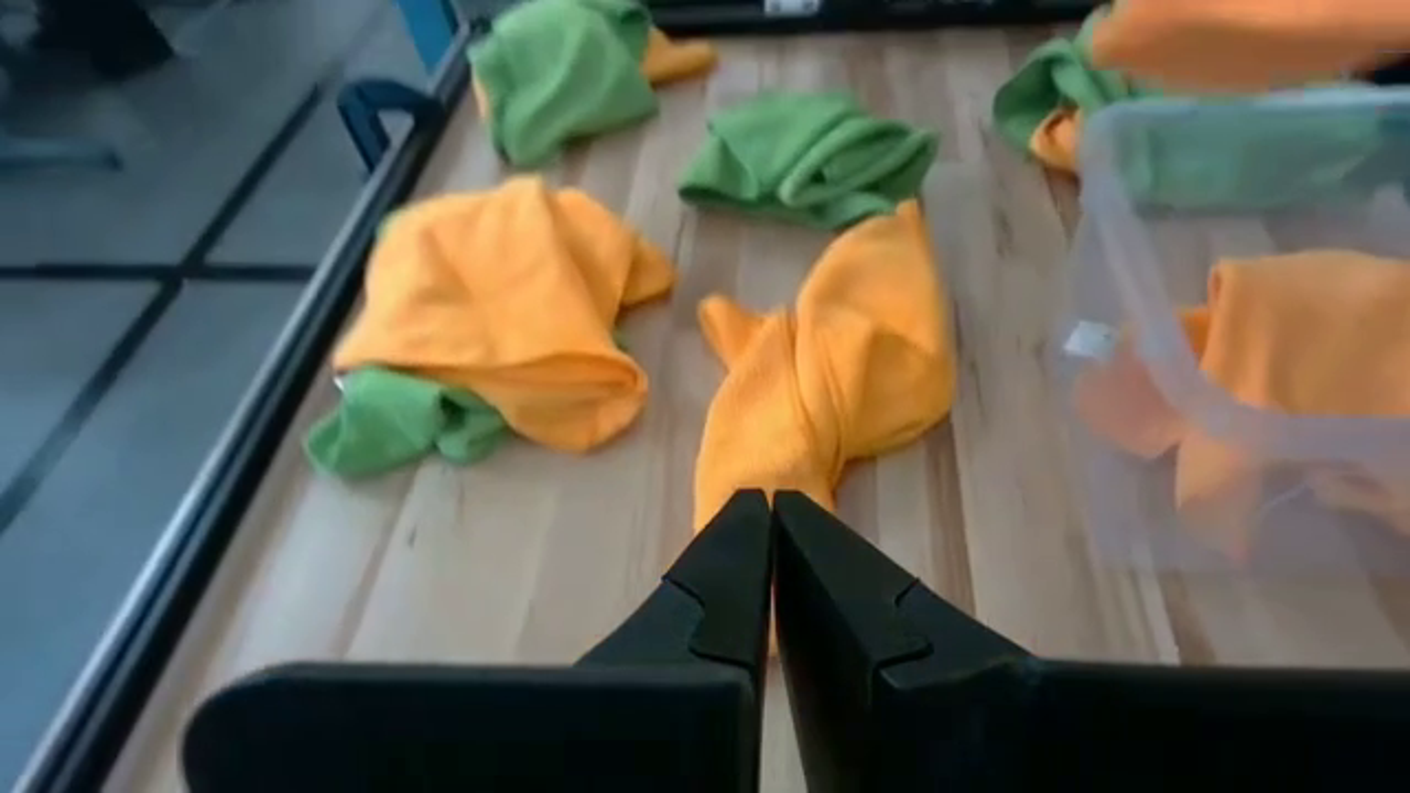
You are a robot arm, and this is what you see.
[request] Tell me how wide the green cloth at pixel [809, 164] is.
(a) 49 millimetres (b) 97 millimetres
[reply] (b) 97 millimetres
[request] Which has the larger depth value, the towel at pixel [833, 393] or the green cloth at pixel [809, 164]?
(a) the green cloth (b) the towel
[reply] (a) the green cloth
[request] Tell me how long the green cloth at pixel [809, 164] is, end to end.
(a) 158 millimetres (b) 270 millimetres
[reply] (a) 158 millimetres
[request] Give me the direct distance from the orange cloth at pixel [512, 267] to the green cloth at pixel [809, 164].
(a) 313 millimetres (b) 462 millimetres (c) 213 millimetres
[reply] (c) 213 millimetres
